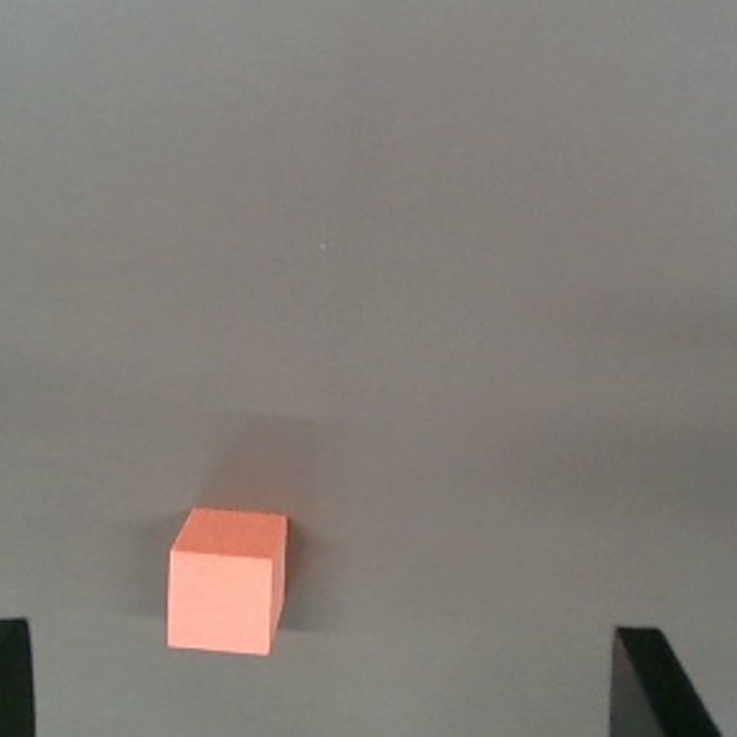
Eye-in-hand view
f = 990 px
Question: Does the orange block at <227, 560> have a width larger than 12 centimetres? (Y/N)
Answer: N.

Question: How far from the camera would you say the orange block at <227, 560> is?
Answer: 569 millimetres.

